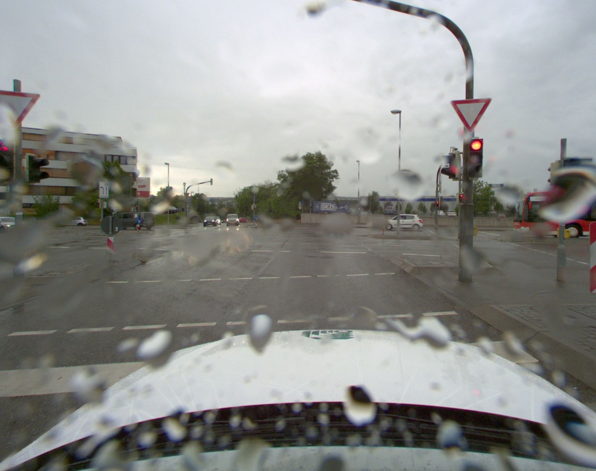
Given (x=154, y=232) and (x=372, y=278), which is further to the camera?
(x=154, y=232)

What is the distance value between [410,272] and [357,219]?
3268 centimetres

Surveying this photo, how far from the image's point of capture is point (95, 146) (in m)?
61.9

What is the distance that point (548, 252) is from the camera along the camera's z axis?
3.32 meters

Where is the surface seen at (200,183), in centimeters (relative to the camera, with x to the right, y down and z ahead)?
(-1302, -710, 4348)

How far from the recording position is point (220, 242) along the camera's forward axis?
58.8ft

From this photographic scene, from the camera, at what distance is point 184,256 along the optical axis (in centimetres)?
1188

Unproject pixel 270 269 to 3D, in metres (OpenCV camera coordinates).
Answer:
(-0.71, 0.89, 8.74)

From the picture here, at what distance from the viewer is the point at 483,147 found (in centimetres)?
641

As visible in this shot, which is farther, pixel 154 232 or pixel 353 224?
pixel 353 224

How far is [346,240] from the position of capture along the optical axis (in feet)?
56.2

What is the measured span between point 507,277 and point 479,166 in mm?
2763

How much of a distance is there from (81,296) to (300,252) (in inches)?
267

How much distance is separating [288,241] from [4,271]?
1062 centimetres

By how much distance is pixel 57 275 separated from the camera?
782 cm

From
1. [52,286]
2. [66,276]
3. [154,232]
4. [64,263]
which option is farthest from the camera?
[154,232]

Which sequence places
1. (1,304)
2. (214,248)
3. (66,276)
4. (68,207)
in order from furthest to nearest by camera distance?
(68,207)
(214,248)
(66,276)
(1,304)

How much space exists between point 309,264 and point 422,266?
3183 millimetres

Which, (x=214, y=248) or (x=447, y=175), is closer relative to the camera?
(x=447, y=175)

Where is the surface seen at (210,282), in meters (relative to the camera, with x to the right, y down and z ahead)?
(-1.91, 1.02, 7.29)

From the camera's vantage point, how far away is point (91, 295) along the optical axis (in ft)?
31.9

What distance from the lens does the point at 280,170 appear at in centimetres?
5902

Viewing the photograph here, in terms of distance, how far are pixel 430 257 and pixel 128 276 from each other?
325 inches
